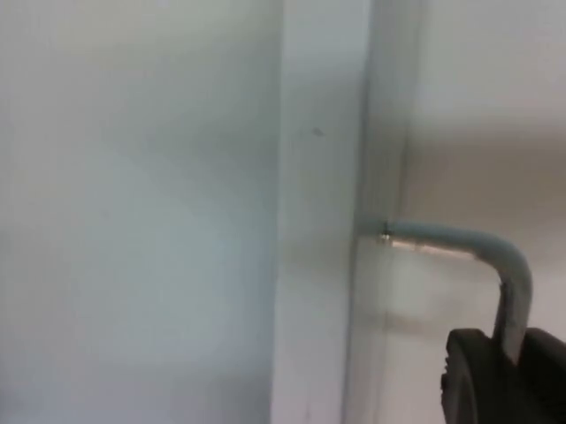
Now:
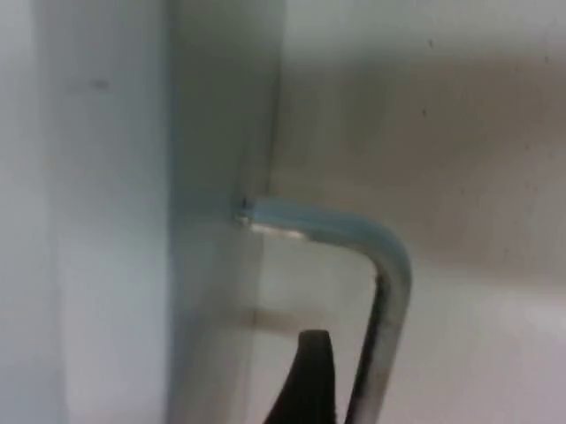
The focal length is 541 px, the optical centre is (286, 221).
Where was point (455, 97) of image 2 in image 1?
out of view
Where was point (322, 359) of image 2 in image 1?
on the gripper
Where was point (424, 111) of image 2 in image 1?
out of view
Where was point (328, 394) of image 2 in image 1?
on the gripper
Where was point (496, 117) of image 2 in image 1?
out of view
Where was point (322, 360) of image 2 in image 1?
on the gripper
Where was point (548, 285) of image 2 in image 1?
out of view
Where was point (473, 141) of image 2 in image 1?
out of view
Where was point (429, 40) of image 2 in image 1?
out of view
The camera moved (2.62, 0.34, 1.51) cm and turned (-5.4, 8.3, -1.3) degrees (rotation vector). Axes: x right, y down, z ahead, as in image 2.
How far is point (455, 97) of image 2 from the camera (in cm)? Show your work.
In image 1: out of view, so can't triangulate
Depth: about 10.9 cm
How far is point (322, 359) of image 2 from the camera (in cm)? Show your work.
In image 1: it moves with the camera, so can't triangulate
Depth: about 10.3 cm
